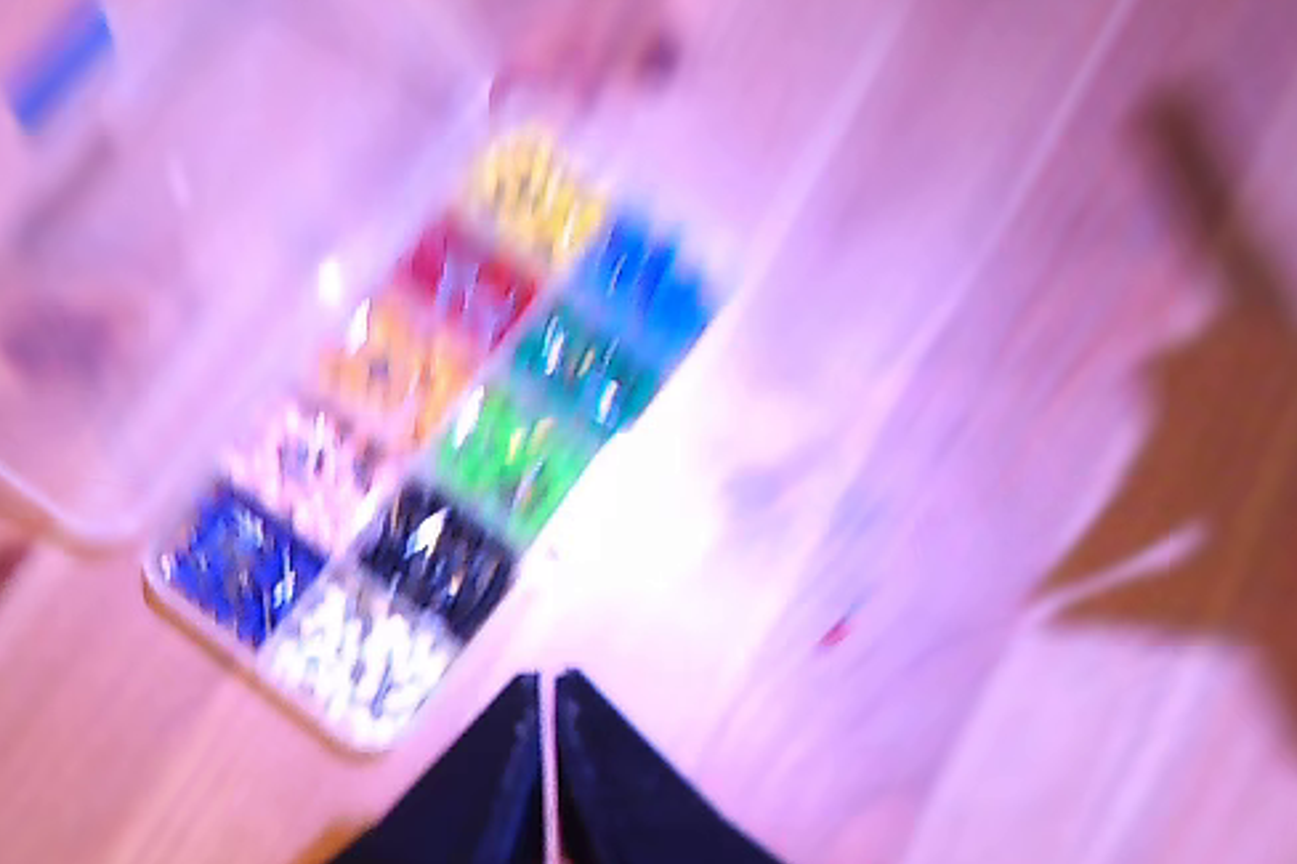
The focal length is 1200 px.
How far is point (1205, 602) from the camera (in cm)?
29.7
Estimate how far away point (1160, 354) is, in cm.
31.2
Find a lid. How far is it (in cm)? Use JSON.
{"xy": [112, 280], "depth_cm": 28.9}
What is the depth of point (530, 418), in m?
0.28
